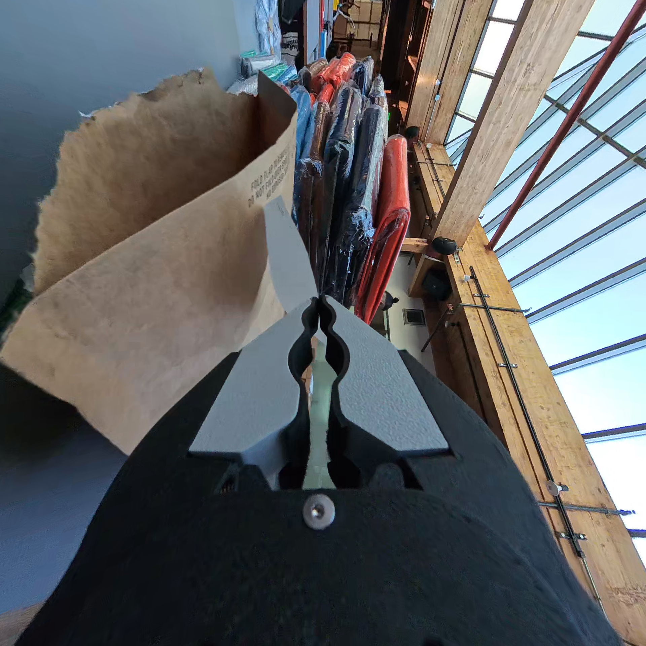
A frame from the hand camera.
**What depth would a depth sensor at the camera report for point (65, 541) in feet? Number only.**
1.2

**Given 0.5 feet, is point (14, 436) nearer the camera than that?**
no

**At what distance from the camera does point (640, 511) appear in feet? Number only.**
8.3

